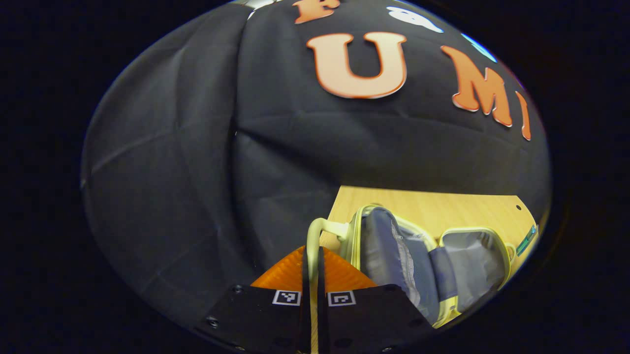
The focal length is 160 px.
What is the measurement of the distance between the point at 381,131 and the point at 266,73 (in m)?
0.517

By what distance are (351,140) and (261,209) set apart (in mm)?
506

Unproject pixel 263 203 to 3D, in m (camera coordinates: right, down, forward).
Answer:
(-0.231, 0.116, 0.675)

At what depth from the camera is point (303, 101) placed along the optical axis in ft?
1.679

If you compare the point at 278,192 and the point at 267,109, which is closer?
the point at 267,109

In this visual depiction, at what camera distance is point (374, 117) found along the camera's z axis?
48.0 centimetres

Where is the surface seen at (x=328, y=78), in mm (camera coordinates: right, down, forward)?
(49, -401, 439)

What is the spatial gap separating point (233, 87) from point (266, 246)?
81.5cm

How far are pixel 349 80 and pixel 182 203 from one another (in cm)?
69.3

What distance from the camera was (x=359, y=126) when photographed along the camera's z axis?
1.693 ft

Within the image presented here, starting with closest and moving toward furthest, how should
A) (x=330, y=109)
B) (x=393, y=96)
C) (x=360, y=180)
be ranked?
(x=393, y=96) → (x=330, y=109) → (x=360, y=180)

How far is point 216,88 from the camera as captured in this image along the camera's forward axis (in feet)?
1.276

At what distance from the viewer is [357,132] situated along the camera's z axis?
0.531m

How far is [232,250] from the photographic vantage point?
509mm

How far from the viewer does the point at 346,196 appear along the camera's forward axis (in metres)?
0.561

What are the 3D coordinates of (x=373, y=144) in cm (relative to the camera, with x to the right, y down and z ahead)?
(21.7, -15.1, 54.0)

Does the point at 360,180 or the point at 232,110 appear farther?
the point at 360,180

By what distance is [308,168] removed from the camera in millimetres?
674

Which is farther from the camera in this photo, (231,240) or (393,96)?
(231,240)

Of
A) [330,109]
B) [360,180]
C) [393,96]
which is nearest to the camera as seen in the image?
[393,96]

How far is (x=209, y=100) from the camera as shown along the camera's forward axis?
1.268ft

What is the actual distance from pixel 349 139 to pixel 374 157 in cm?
12.1

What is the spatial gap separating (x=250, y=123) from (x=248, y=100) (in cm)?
11.6
